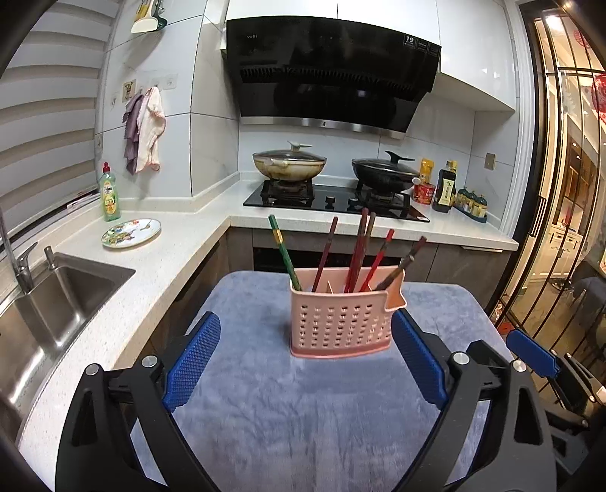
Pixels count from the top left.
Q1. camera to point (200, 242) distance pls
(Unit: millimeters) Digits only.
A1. 570

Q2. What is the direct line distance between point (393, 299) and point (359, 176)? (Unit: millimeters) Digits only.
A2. 727

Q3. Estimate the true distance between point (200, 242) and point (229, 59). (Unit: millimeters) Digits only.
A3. 787

